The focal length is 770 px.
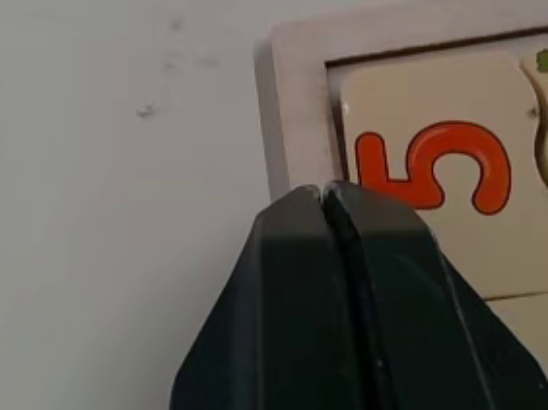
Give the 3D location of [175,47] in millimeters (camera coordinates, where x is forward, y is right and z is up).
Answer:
(126, -16, 26)

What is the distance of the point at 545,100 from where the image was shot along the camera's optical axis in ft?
0.372

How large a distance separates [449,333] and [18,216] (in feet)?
0.247

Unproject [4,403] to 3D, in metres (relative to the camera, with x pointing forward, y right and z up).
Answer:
(0.111, -0.039, -0.028)

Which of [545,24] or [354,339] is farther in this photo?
[545,24]

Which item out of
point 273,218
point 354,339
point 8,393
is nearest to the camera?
point 354,339

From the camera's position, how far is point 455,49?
121mm

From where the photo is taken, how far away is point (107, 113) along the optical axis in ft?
0.405

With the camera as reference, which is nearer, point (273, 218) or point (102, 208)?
point (273, 218)

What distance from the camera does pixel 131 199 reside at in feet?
0.389

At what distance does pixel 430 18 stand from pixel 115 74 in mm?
52

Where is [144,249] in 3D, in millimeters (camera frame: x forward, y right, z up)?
(116, -20, -7)

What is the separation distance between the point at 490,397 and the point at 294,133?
0.061 meters

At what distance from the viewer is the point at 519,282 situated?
0.107 metres

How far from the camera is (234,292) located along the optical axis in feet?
0.251

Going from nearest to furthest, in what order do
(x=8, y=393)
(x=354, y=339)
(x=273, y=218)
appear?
1. (x=354, y=339)
2. (x=273, y=218)
3. (x=8, y=393)

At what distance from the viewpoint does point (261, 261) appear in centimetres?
7.7

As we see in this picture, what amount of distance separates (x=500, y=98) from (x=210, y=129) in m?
0.044

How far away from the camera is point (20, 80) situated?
4.99 inches

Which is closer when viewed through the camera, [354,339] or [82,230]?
[354,339]

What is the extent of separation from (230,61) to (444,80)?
0.034 metres

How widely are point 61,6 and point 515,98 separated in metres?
0.077

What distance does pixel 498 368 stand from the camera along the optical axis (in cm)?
6.9
